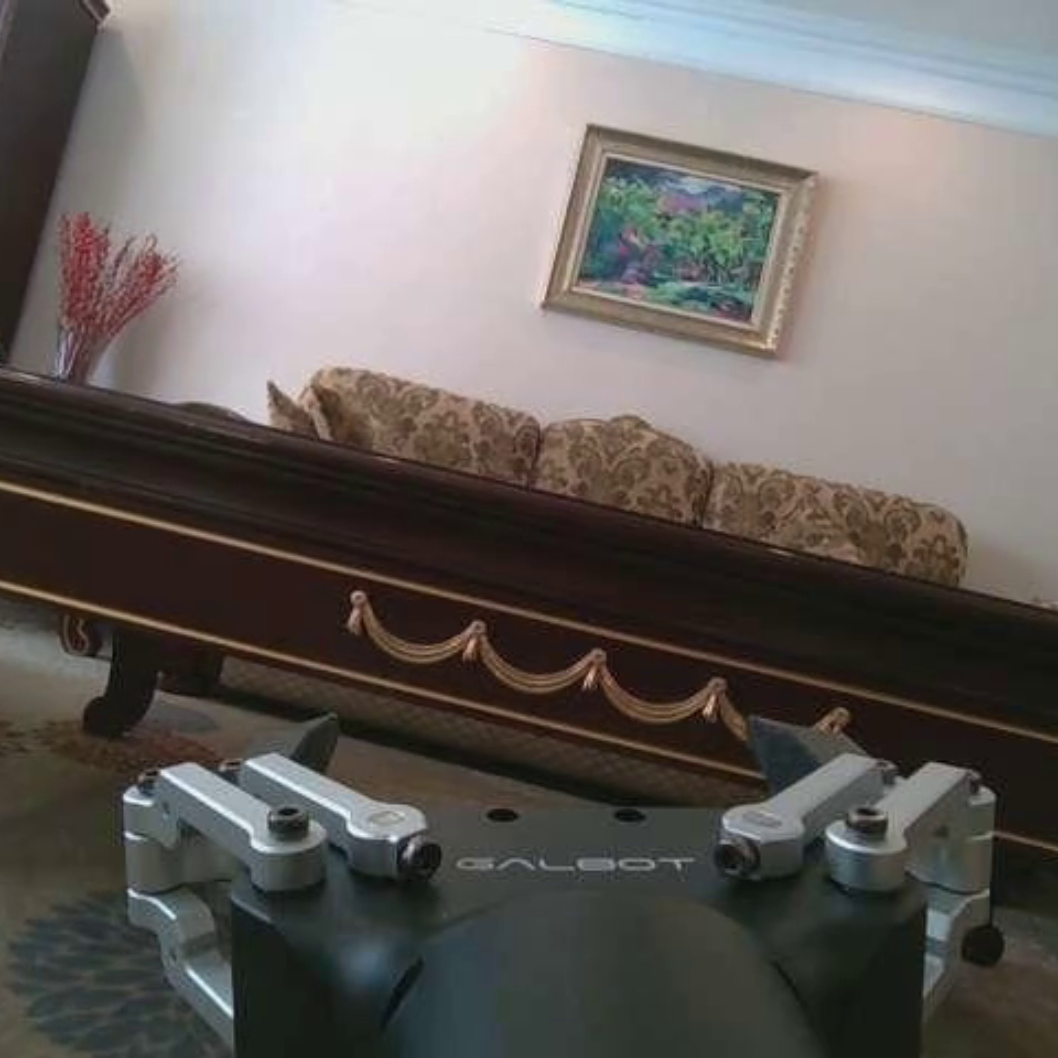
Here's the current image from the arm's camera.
* **the framed painting camera range:** 2.91 metres
* **width of the framed painting in scene:** 0.80 metres
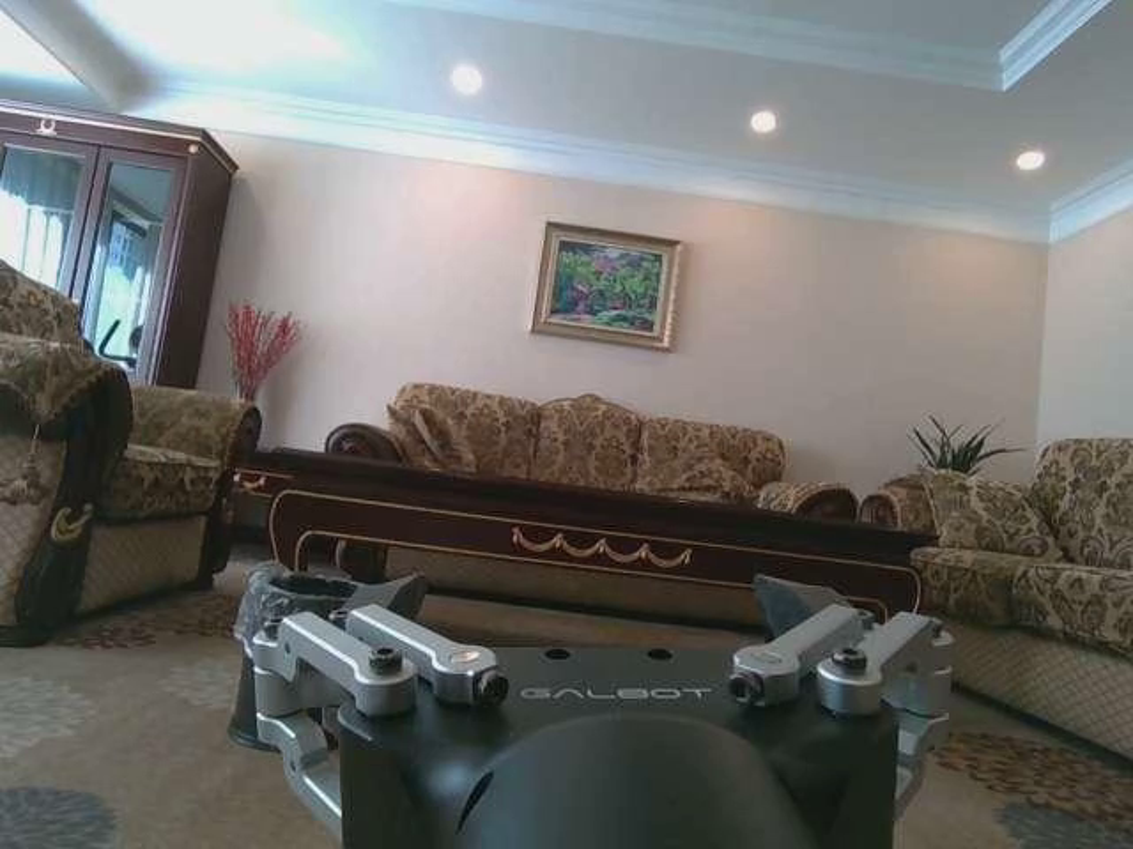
* **the painting camera range:** 3.96 metres
* **width of the painting in scene:** 0.78 metres
